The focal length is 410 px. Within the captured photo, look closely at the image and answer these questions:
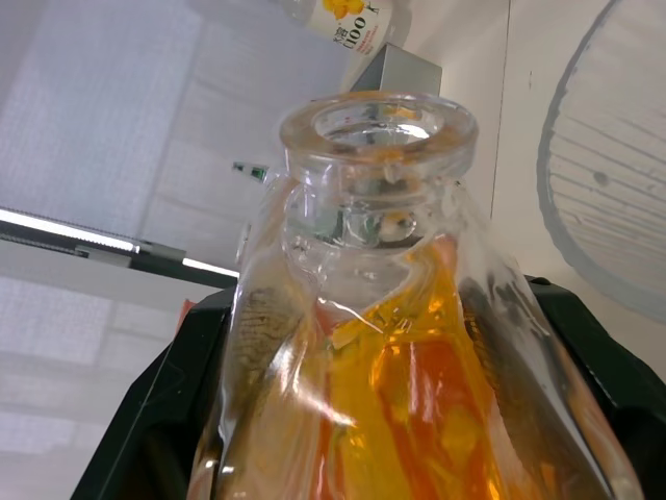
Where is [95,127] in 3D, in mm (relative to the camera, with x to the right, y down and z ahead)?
(-366, -189, 630)

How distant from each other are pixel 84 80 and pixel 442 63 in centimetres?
54.9

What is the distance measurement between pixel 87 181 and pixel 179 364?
66.2 centimetres

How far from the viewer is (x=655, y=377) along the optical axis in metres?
0.063

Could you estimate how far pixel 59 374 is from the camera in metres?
0.507

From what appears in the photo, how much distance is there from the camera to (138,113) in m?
0.663

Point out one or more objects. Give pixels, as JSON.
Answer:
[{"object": "square bottle", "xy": [386, 314]}]

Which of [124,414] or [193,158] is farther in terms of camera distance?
[193,158]

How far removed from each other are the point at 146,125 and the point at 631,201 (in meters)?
0.685

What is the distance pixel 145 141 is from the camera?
66.1 centimetres

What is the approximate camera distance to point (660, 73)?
0.499ft

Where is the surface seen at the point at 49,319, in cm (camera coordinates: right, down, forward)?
(-35.7, 8.8, 51.4)

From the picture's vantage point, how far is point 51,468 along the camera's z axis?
1.593 feet

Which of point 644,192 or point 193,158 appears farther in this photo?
point 193,158

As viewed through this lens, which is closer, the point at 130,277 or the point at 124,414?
the point at 124,414

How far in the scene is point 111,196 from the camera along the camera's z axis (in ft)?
2.087

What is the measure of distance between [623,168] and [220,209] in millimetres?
608

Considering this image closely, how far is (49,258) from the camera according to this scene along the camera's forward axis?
525mm
